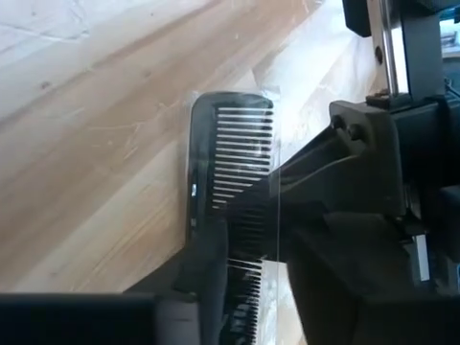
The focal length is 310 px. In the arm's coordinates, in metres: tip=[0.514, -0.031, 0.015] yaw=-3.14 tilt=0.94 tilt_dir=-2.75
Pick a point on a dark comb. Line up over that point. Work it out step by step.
Dark comb: at (233, 182)
Where the gripper would land: (256, 228)
Error right in the image ≈ -0.005 m
Error up in the image ≈ 0.017 m
Image right, in the arm's axes = (cos(yaw), sin(yaw)) = (cos(-3.14), sin(-3.14)) = (-1.000, -0.002)
Image up, in the arm's axes = (-sin(yaw), cos(yaw)) = (0.002, -1.000)
Move = error right * image right + error up * image up = -0.005 * (-1.000, -0.002) + 0.017 * (0.002, -1.000) = (0.005, -0.017) m
Target = tip + move = (0.514, -0.031) + (0.005, -0.017) = (0.519, -0.048) m
Length of the move = sqrt(0.005^2 + (-0.017)^2) = 0.018 m
Lined up already (within 0.02 m)? 0.018 < 0.02, so yes
